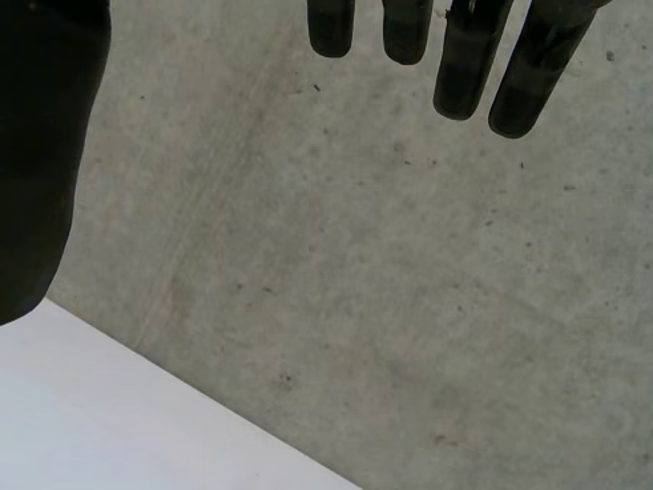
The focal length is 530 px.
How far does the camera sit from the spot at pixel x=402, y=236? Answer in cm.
The spot at pixel x=402, y=236 has a depth from the camera of 65.1 centimeters.
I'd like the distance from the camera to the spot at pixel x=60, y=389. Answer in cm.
The camera is separated from the spot at pixel x=60, y=389 by 57.4 centimeters.
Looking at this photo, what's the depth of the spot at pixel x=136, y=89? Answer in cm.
The z-distance from the camera to the spot at pixel x=136, y=89 is 70.1 centimeters.
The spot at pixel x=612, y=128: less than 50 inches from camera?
Yes.
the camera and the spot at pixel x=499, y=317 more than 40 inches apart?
No.
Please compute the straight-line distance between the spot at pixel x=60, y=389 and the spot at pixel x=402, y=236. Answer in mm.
The estimated distance from the spot at pixel x=402, y=236 to the spot at pixel x=60, y=389 is 436 millimeters.
